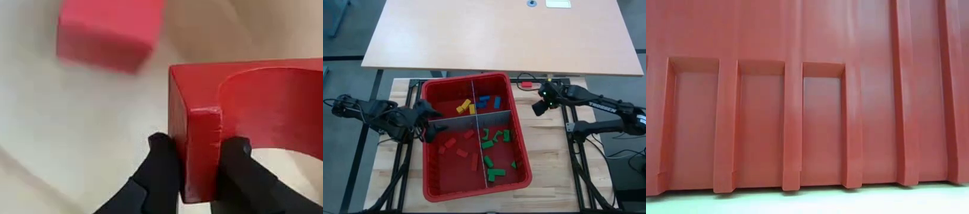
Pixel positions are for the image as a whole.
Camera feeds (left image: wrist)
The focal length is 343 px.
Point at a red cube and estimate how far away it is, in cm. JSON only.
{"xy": [111, 11], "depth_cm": 10.7}
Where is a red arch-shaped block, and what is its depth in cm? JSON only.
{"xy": [292, 117], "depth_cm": 11.0}
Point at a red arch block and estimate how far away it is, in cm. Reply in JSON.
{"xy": [193, 134], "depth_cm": 8.2}
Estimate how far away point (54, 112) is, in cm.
13.5
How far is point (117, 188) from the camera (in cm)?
15.6
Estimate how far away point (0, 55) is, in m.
0.123
